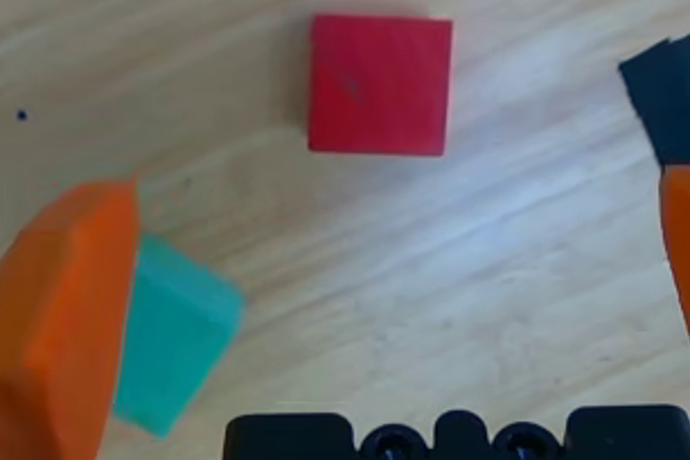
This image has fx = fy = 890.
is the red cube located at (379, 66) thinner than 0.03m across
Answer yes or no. No
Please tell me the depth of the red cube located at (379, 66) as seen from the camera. 0.268m
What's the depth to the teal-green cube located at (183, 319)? 0.262m
